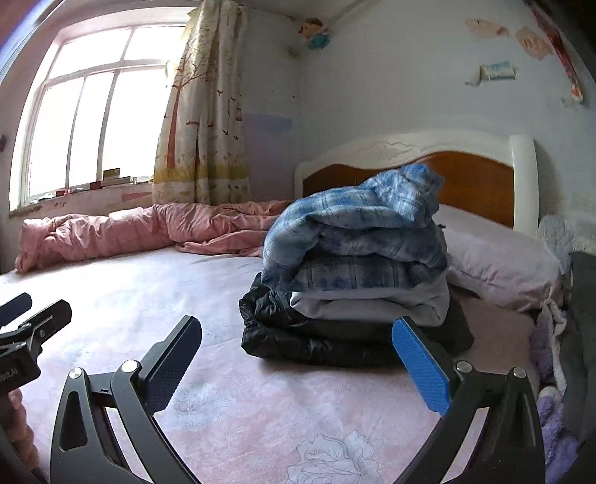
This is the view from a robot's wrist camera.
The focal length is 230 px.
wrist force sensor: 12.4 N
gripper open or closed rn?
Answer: Open
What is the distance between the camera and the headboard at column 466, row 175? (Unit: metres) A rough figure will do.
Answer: 0.69 metres
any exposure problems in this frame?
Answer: Yes, the window is blown out to white, though the rest of the room is still readable.
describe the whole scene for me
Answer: A bedroom seen from over a bed with a pale pink floral sheet, with a stack of folded fabric items in the middle, blue plaid on top and shiny black at the bottom. A pink quilt is bunched along the window side, and a pillow lies near the headboard. Behind are a bright window with a patterned curtain and a pale wall with some peeling patches.
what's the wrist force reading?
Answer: 12.4 N
